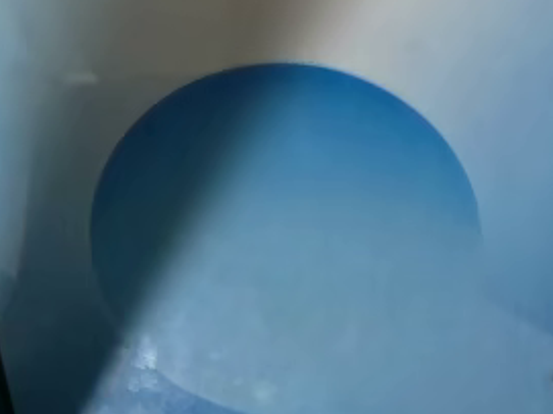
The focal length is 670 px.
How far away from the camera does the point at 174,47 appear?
69 mm

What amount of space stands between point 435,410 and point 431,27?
47 millimetres

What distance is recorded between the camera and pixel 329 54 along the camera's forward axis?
0.068m

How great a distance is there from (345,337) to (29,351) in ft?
0.129

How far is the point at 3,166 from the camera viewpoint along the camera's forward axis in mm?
75

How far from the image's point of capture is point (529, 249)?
0.244ft

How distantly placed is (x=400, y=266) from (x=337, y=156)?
0.015 meters

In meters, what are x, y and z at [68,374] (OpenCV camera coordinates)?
(-0.026, 0.021, 0.084)

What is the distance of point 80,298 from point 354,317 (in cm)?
3.3

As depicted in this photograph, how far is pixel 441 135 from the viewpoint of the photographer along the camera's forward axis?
0.070 metres

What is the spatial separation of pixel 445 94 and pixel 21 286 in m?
0.054

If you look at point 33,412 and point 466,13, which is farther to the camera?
point 33,412

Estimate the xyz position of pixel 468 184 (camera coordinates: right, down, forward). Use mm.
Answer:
(21, -2, 72)

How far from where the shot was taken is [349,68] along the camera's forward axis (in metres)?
0.068

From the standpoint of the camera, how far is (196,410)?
85 millimetres

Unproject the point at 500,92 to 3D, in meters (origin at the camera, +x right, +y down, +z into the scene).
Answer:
(0.023, -0.012, 0.068)

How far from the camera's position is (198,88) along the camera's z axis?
70 mm

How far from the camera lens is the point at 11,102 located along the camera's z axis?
0.072 metres

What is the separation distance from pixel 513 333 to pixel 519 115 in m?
0.027
